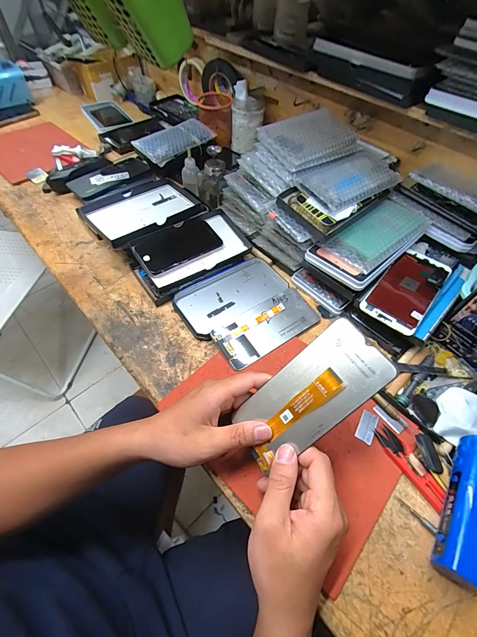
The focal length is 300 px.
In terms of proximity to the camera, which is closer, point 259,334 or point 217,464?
point 217,464

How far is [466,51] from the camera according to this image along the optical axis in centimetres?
34.3

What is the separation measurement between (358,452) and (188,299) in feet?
1.02

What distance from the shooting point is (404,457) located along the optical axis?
334 mm

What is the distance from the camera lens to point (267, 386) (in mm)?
305

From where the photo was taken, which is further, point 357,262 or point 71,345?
point 71,345

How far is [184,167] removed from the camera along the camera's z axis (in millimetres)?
556

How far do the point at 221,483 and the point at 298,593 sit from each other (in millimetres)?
119

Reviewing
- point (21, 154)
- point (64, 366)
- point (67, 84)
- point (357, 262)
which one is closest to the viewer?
point (357, 262)

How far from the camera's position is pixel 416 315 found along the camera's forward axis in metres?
0.40

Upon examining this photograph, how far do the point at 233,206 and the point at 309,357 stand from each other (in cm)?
34.3

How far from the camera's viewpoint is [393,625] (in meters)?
0.26

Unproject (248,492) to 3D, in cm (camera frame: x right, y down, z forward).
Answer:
(1.1, 18.4, 31.2)

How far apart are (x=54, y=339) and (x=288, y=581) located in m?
1.20

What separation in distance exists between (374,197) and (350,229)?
2.46 inches

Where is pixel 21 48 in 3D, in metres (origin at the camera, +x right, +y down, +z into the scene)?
(-0.876, -1.091, 1.194)

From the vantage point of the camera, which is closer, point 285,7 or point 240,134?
point 285,7

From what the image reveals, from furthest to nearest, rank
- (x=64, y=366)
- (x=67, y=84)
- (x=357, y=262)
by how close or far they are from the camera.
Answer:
(x=64, y=366) > (x=67, y=84) > (x=357, y=262)

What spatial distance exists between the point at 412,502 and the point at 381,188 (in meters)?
0.42

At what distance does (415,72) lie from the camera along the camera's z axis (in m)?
0.38

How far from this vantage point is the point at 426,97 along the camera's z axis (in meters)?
0.39

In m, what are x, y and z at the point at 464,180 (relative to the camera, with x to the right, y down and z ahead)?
(0.348, -0.212, 0.456)

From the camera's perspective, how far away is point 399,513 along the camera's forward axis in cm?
30.8
